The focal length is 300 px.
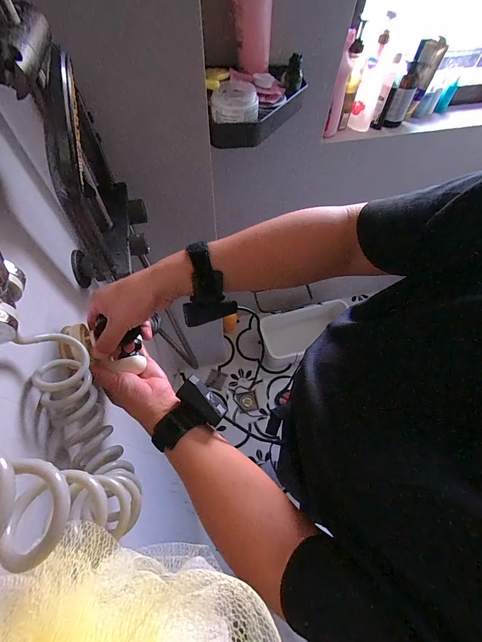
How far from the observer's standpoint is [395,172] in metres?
1.05

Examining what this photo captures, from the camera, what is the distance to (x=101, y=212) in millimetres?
472

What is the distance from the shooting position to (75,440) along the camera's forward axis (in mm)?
325

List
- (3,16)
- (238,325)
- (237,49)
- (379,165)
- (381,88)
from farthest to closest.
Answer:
(238,325) > (379,165) > (381,88) > (237,49) > (3,16)

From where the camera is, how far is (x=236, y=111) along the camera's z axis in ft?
1.83

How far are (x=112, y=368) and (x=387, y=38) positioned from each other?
3.478ft

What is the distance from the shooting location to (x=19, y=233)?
1.037 feet

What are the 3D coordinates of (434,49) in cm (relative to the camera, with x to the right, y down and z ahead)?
(56.5, -79.0, 86.1)

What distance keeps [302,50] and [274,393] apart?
1308 mm

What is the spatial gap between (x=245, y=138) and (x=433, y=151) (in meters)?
0.81

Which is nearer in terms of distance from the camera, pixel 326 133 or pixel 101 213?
pixel 101 213

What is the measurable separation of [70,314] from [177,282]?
16.2 centimetres

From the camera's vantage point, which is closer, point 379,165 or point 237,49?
point 237,49

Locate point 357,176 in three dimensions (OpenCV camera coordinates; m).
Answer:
(0.410, -0.511, 1.041)

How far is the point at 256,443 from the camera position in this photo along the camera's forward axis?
139.0 cm

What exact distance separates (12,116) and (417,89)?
1119 millimetres

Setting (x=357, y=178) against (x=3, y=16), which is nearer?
(x=3, y=16)

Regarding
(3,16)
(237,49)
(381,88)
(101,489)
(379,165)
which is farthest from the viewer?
(379,165)

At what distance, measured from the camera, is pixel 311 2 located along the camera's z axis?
1.864 ft

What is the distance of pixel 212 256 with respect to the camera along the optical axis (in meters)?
0.36

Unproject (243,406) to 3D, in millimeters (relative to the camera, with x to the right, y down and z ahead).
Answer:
(14, 431, 1481)

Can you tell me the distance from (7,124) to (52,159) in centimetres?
5.2

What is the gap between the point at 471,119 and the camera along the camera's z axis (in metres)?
0.97
